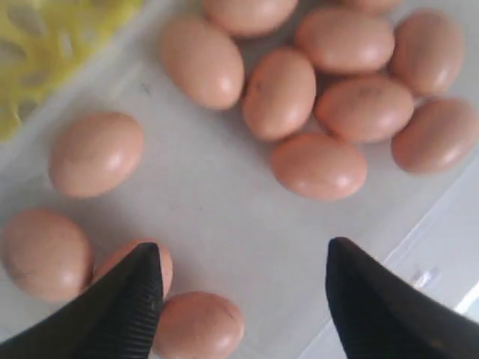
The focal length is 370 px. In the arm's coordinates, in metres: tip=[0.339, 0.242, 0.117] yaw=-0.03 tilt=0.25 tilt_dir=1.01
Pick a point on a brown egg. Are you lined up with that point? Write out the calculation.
Brown egg: at (47, 250)
Where the gripper would land: (213, 186)
Gap right in the image ≈ -0.092 m
Gap up in the image ≈ -0.027 m
Image right, in the arm's axes = (cos(yaw), sin(yaw)) = (cos(-0.03), sin(-0.03)) = (1.000, -0.030)
Image up, in the arm's axes = (-sin(yaw), cos(yaw)) = (0.030, 1.000)
Move = gap right * image right + gap up * image up = -0.092 * (1.000, -0.030) + (-0.027) * (0.030, 1.000) = (-0.093, -0.024) m
Target = tip + move = (0.339, 0.242) + (-0.093, -0.024) = (0.246, 0.218) m
Length of the move = sqrt((-0.093)^2 + (-0.024)^2) = 0.096 m
Lined up (within 0.02 m)? 0.096 >= 0.02, so no
